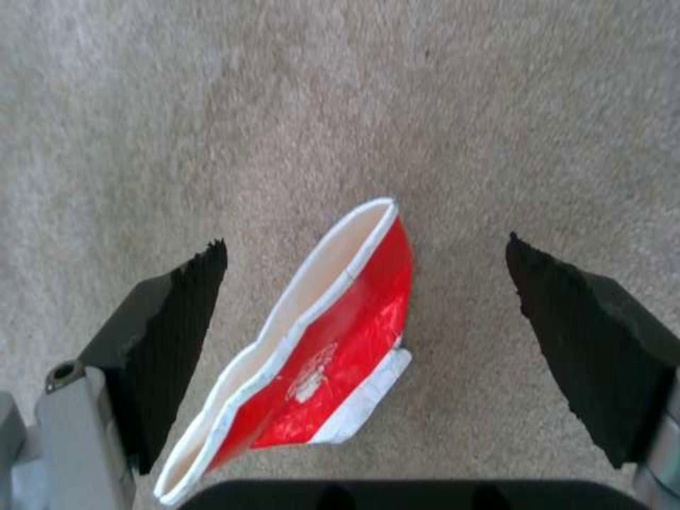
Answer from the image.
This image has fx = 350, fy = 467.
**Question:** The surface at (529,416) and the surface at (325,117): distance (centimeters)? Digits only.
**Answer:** 19.6

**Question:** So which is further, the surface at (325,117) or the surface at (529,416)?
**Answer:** surface at (325,117)

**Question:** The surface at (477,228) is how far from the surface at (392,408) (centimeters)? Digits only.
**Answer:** 10.5

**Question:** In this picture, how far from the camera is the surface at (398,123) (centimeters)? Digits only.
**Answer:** 22.8

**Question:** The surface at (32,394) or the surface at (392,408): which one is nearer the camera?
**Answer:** surface at (392,408)

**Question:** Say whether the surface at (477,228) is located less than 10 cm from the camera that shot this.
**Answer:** No.

